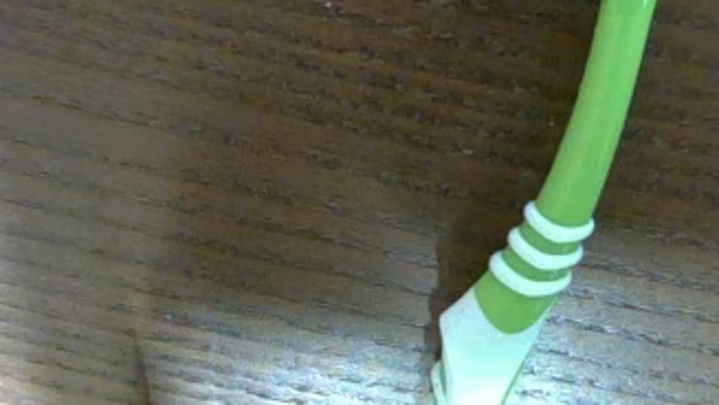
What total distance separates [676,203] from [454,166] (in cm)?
2.8

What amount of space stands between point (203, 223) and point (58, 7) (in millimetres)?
29

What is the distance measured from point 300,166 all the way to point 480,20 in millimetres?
28

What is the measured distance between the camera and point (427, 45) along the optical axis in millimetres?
81

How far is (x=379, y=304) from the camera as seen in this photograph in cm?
9.4

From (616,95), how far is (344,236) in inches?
1.47

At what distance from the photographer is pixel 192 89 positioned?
0.087 m

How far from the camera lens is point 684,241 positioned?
8.5 centimetres

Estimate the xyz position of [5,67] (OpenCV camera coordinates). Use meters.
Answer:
(-0.041, -0.016, 0.089)

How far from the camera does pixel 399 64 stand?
8.2cm

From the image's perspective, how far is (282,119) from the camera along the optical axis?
3.41 inches

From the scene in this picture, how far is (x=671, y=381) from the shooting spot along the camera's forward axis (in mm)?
93

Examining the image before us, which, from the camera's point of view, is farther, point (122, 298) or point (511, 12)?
point (122, 298)

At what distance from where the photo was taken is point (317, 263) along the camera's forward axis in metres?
0.093

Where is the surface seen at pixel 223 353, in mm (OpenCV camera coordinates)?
(-18, 20, 100)

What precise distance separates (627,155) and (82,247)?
0.228 feet

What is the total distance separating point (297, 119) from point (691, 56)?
4.6cm

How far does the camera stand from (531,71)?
0.263 feet

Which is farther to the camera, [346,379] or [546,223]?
[346,379]

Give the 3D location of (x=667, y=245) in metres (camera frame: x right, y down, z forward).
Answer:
(0.039, 0.005, 0.086)

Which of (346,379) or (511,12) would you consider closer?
(511,12)
